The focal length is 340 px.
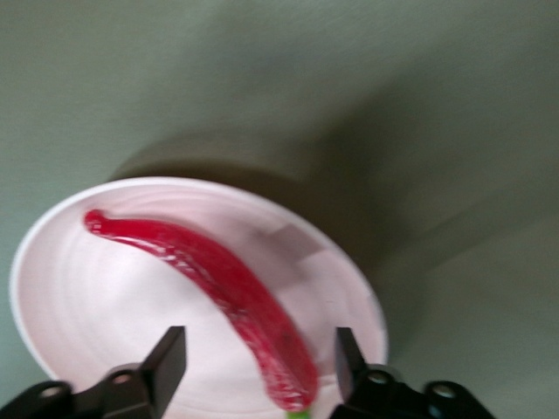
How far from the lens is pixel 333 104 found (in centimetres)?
14.0

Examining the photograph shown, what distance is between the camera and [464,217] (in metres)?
0.158

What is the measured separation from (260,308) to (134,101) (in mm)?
109

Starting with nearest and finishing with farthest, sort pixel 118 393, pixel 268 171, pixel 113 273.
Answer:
pixel 118 393 < pixel 268 171 < pixel 113 273

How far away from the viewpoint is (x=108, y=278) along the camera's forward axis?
0.617 ft

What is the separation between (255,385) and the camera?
8.53 inches

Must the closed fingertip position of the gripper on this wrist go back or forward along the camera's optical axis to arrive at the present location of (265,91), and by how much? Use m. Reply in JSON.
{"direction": "back", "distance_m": 0.024}

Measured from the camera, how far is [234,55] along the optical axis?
0.135 m

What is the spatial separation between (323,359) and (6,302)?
20.3cm

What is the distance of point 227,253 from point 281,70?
83mm

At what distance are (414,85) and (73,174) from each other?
163 mm

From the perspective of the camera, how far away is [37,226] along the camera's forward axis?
6.33 inches

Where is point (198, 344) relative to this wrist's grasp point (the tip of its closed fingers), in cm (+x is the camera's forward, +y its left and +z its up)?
(4.0, 4.0, -1.7)

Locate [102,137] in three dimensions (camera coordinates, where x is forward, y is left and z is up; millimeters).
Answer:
(156, 84, 35)

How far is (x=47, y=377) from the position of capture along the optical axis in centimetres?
24.9

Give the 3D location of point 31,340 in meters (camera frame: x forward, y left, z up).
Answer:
(0.192, 0.143, -0.073)

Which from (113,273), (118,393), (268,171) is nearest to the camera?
(118,393)

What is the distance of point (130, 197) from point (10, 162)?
0.225ft

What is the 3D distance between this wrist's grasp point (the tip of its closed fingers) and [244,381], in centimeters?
7.0

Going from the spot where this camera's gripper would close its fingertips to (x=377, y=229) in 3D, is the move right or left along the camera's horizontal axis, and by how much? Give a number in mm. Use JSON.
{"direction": "right", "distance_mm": 57}

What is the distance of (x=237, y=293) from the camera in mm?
153

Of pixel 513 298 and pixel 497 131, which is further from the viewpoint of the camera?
pixel 513 298

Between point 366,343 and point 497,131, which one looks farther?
point 366,343

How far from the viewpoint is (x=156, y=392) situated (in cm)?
12.0

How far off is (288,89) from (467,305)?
146 mm

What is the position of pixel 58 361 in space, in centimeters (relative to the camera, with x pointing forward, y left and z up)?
(20.3, 13.6, -9.0)

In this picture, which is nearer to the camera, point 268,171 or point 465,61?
point 465,61
